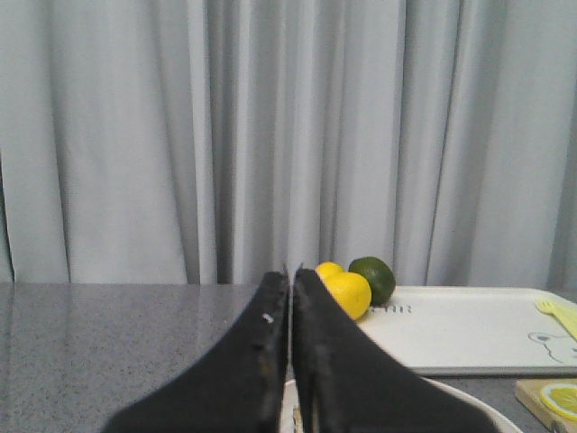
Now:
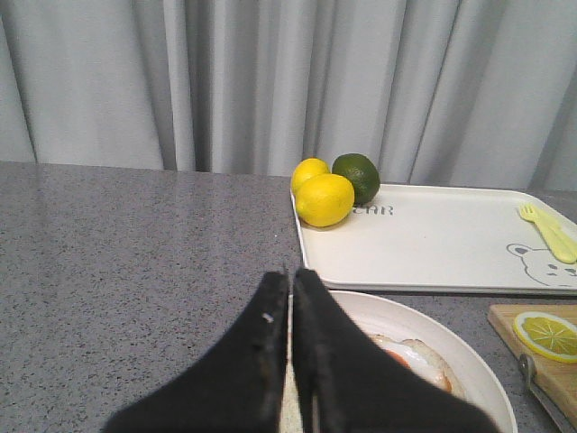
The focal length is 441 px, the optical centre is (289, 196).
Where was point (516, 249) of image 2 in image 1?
[537, 337]
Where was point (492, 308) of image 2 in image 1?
[518, 383]
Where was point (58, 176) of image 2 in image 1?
[90, 292]
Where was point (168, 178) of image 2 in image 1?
[191, 290]
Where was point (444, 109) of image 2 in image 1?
[447, 215]
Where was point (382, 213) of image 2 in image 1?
[401, 311]
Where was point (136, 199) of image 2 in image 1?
[162, 308]
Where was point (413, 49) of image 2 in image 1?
[410, 163]
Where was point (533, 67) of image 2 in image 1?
[523, 174]
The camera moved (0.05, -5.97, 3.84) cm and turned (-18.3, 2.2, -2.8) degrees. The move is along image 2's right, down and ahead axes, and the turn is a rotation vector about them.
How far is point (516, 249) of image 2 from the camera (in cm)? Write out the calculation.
In image 1: (537, 337)
Lens distortion: small
Without the rotation = (537, 337) rotated by (18.3, -2.2, 2.8) degrees = (500, 201)
Shift in y = 201 − 249 = -48 px
Pixels from centre = 201 − 196 = 5 px
Depth = (focal length × move down − pixels from centre × move ahead) / shift = (441 × (-5.97) − 5 × 3.84) / (-48) = (-2632.77 − 19.2) / (-48) = -2651.97 / (-48) = 55.2 cm
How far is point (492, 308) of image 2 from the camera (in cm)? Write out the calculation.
In image 1: (518, 383)
Lens distortion: small
Without the rotation = (518, 383) rotated by (18.3, -2.2, 2.8) degrees = (475, 240)
Shift in y = 240 − 308 = -68 px
Pixels from centre = 240 − 196 = 44 px
Depth = (focal length × move down − pixels from centre × move ahead) / shift = (441 × (-5.97) − 44 × 3.84) / (-68) = (-2632.77 − 168.96) / (-68) = -2801.73 / (-68) = 41.2 cm
